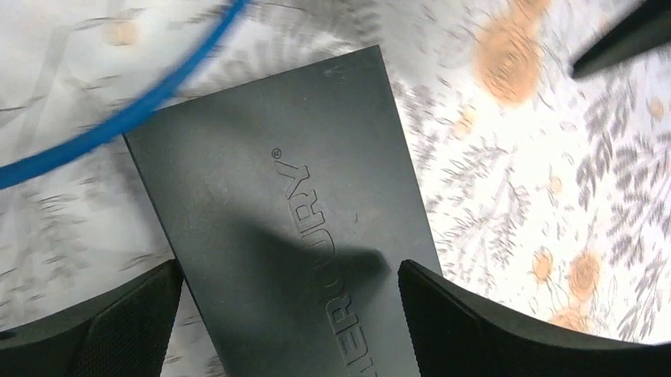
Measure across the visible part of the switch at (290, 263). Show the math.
Actual span ≈ 9.8 cm
Edge pixels: (191, 293), (428, 224)
Span in pixels = √((428 − 191)² + (293 − 224)²) = 247 px
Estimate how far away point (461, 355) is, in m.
0.094
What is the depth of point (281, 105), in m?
0.135
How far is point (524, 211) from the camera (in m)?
0.214
